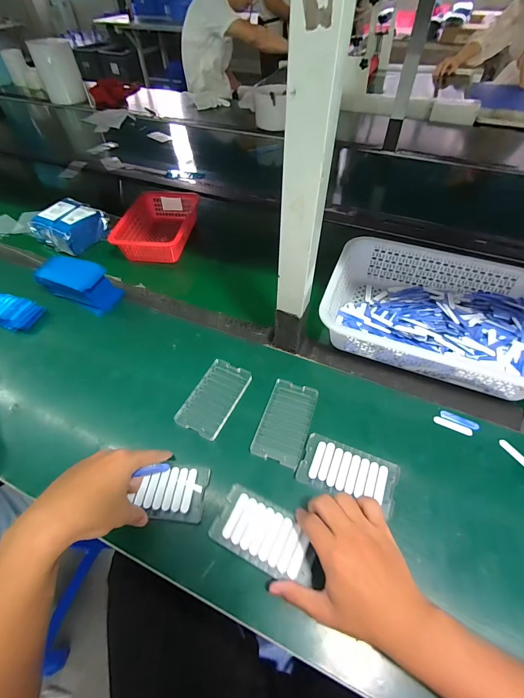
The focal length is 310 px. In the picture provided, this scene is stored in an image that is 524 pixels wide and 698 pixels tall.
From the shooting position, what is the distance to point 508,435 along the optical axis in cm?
44.5

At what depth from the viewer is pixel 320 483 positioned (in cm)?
40.1

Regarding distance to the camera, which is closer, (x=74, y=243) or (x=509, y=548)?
(x=509, y=548)

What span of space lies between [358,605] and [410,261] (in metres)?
0.56

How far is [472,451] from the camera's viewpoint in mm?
432

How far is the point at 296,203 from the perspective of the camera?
340 mm

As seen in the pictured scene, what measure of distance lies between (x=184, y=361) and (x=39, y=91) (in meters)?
2.05

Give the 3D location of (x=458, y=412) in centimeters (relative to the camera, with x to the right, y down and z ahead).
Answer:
(29.5, 9.5, 46.7)

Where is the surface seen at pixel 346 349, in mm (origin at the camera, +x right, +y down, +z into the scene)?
(142, 1, 528)

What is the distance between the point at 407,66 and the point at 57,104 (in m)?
1.53

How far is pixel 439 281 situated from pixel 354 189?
69.4cm

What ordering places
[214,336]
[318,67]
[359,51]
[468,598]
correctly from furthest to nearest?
1. [359,51]
2. [214,336]
3. [468,598]
4. [318,67]

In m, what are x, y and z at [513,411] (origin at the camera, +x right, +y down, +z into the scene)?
(0.381, 0.095, 0.472)

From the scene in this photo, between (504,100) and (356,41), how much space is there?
90.4 cm

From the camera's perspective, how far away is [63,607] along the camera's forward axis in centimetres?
82.4

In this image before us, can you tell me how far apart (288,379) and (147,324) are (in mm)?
283

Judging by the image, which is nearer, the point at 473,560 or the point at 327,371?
the point at 473,560

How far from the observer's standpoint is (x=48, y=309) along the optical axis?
620mm

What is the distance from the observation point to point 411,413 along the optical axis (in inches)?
18.40

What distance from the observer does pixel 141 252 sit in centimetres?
68.9

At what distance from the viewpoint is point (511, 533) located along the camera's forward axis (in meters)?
0.38

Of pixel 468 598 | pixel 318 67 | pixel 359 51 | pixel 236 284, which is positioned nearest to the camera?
pixel 318 67

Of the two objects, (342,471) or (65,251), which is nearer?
(342,471)
